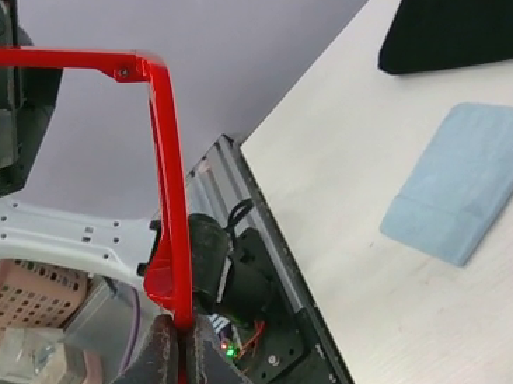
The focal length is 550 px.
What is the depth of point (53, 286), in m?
0.915
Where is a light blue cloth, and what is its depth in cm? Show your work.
Position in the image: (470, 170)
Edge pixels: (417, 248), (511, 108)
Size in the image = sqrt((511 - 417)**2 + (248 - 108)**2) = 169 px
True size ~ 13.7 cm
Distance = focal length * true size / size in the image = 550 * 13.7 / 169 = 44.6 cm
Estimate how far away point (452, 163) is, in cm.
47.7
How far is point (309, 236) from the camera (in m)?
0.589
